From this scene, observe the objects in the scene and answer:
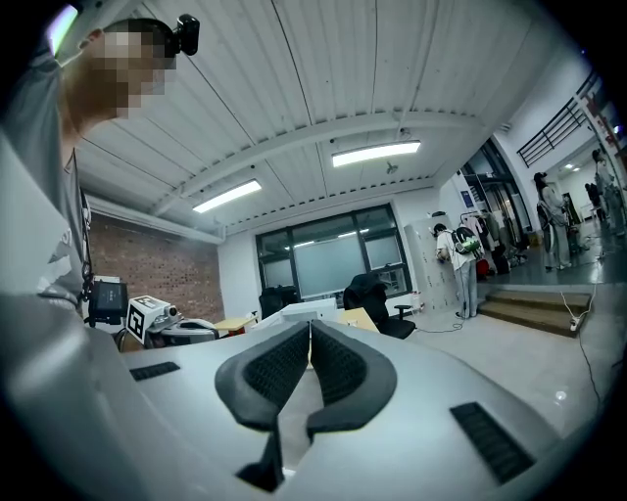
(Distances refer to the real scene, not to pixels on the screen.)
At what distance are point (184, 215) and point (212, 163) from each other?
5.727 ft

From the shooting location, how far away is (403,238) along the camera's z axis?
3.124 m

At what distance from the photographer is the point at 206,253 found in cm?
345.3

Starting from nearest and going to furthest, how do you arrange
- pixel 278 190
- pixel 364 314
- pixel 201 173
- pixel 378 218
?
pixel 364 314 < pixel 201 173 < pixel 278 190 < pixel 378 218

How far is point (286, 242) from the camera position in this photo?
3.960m

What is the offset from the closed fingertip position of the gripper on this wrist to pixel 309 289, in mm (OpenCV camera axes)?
(-10, 975, 3529)

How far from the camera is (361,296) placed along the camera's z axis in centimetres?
183.7

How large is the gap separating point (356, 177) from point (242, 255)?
10.970 ft

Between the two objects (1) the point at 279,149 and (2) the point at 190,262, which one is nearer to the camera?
(1) the point at 279,149

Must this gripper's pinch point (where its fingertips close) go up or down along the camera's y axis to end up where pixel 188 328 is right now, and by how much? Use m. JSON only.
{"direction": "down", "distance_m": 0.103}

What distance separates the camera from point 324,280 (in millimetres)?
3599

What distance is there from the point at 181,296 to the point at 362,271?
4175mm

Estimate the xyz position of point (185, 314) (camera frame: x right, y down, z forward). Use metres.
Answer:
(-2.663, 1.421, 2.449)

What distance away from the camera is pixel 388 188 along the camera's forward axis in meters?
3.129

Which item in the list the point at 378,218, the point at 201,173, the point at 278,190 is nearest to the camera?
the point at 201,173

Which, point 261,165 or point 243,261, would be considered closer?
point 261,165

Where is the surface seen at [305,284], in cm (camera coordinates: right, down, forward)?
(-11.7, 90.9, 366.9)

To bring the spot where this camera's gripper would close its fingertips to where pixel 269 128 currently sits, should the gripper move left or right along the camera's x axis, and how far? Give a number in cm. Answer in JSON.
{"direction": "left", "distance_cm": 46.4}

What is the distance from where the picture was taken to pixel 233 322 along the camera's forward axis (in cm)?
206.4

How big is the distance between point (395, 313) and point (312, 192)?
3341mm

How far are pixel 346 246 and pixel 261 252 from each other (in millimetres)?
2334

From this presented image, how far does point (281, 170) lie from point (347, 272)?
266.1 centimetres

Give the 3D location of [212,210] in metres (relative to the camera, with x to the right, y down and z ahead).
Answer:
(-2.186, -0.848, 2.895)

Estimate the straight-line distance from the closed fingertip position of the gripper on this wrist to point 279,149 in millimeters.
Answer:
1931

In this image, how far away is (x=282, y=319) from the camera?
1.122 metres

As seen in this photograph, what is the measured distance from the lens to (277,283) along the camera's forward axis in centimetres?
379.1

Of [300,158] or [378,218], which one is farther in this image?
[378,218]
